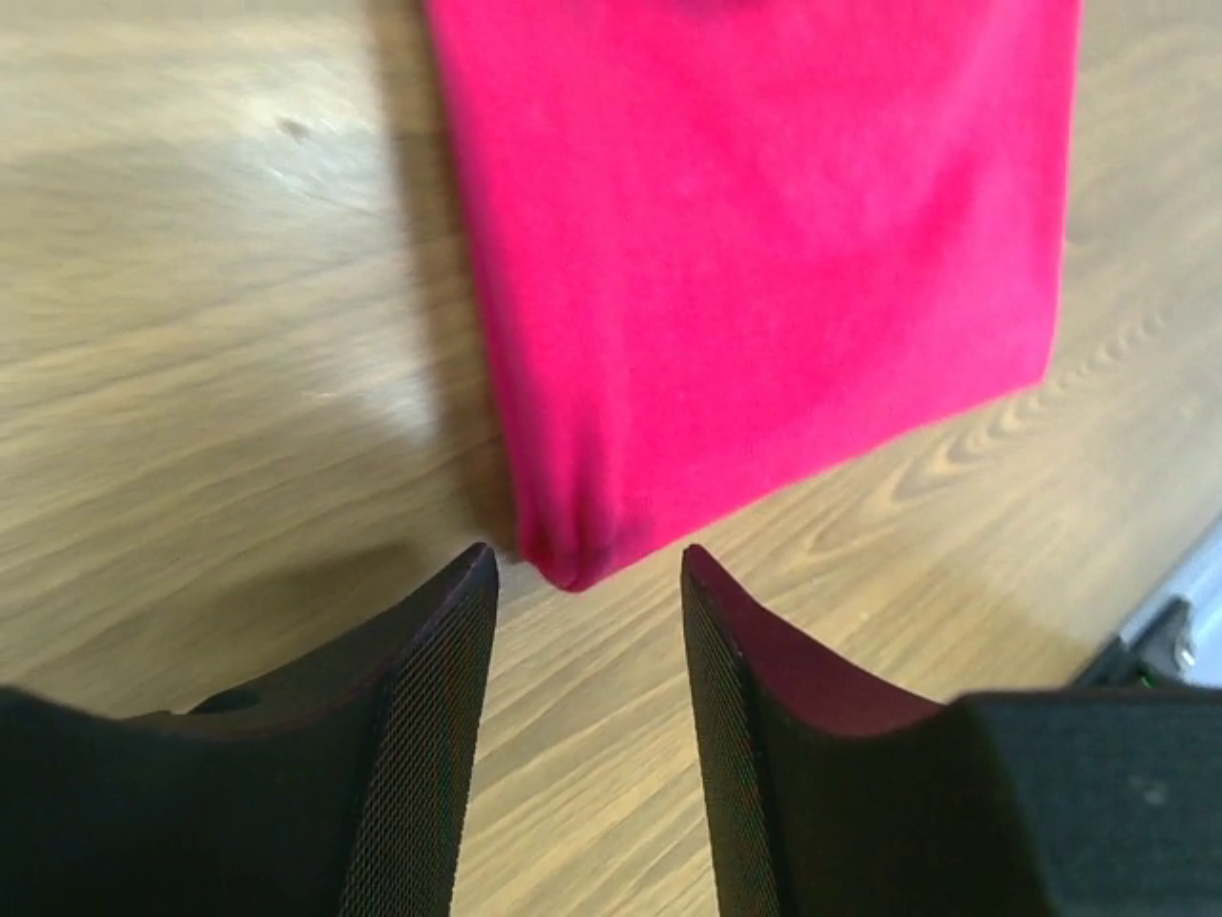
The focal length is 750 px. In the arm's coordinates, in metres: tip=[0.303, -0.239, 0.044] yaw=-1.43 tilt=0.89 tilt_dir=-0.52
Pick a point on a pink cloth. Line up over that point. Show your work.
Pink cloth: at (766, 224)
Going straight down, the gripper lands at: (528, 535)
Gap right in the image ~ 0.068 m
Gap up in the image ~ 0.069 m
Image right, in the arm's axes = (cos(yaw), sin(yaw)) = (cos(-1.43), sin(-1.43)) = (0.140, -0.990)
Image up, in the arm's axes = (-sin(yaw), cos(yaw)) = (0.990, 0.140)
Move = gap right * image right + gap up * image up = 0.068 * (0.140, -0.990) + 0.069 * (0.990, 0.140) = (0.078, -0.058) m
Target = tip + move = (0.303, -0.239) + (0.078, -0.058) = (0.381, -0.297) m
Distance to move = sqrt(0.078**2 + (-0.058)**2) = 0.097 m
Lined up before moving (within 0.02 m)? 0.097 >= 0.02, so no
